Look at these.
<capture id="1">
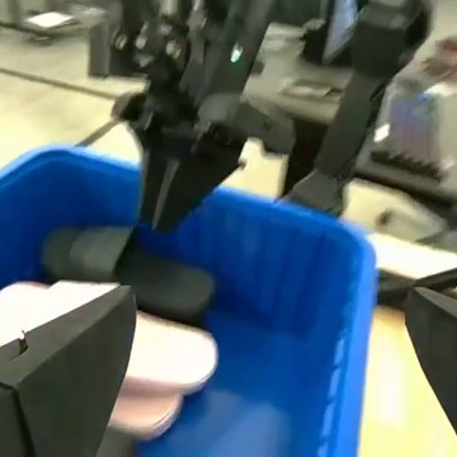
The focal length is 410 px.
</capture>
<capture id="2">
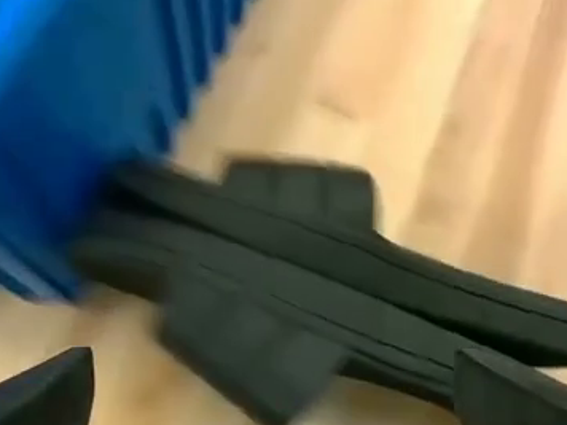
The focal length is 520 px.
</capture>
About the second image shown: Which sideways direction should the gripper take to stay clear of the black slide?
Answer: left
